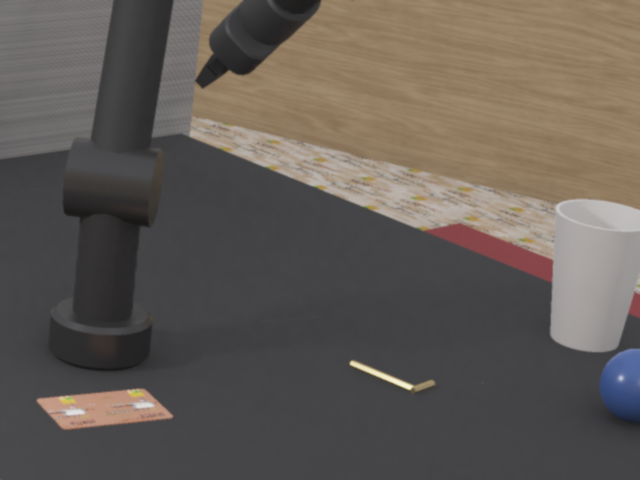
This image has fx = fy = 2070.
ok so the hex key at x=392, y=379 and the spot at pixel x=548, y=262, which one is further away from the camera in this shot
A. the hex key at x=392, y=379
B. the spot at pixel x=548, y=262
B
Could you work out the distance between the cup at x=593, y=272 and the hex key at x=392, y=379?
A. 0.10 meters
B. 0.21 meters
B
How far away from the viewer does the cup at x=593, y=272 sit?
A. 2.71 meters
B. 1.70 meters
B
So how far away from us is the card at x=104, y=409 in this picture?
A. 0.33 meters
B. 3.17 meters
C. 0.71 meters
D. 1.50 meters
D
Looking at this photo, what's the depth of the spot at pixel x=600, y=67?
A. 3.61 meters
B. 5.09 meters
C. 10.12 meters
D. 7.18 meters
B
Report the depth value at the spot at pixel x=98, y=366.
A. 0.58 meters
B. 1.56 meters
C. 0.95 meters
B
